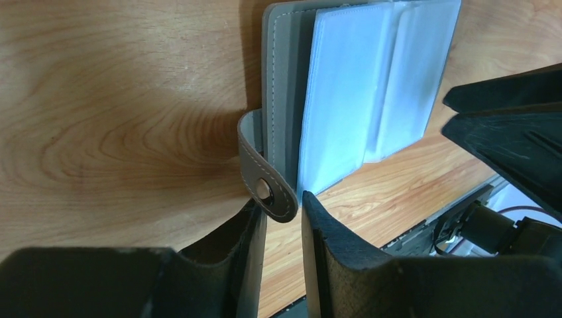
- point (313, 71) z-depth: 11.3 cm.
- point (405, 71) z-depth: 15.6 cm.
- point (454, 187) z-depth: 39.1 cm.
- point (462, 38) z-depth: 21.5 cm.
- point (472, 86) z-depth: 18.1 cm.
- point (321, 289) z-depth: 6.4 cm.
